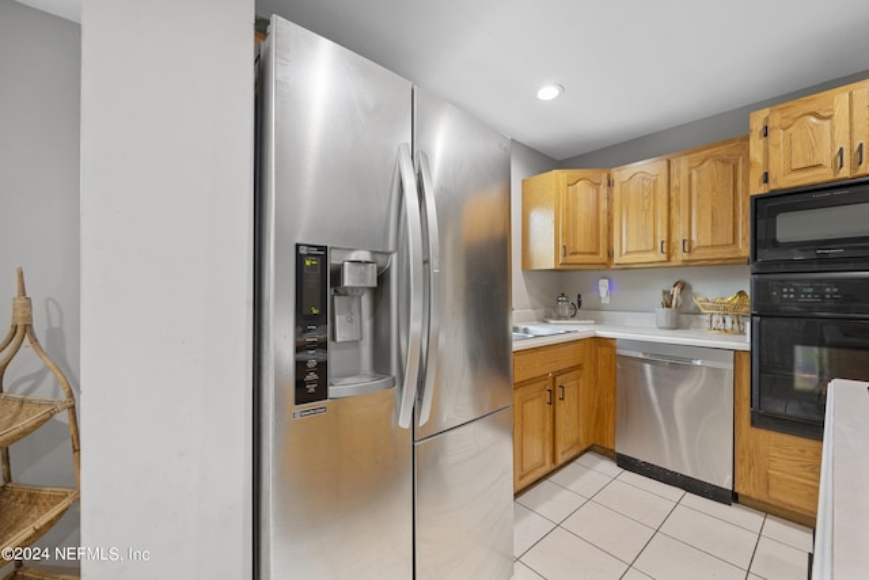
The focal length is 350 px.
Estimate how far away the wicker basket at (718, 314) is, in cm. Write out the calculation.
Edge pixels: (694, 302), (749, 302)
Real size ≈ 38.0 cm
Apparent size = 749 - 694 = 55 px
Depth = focal length × real size / apparent size = 350 × 38.0 / 55 = 241.8 cm
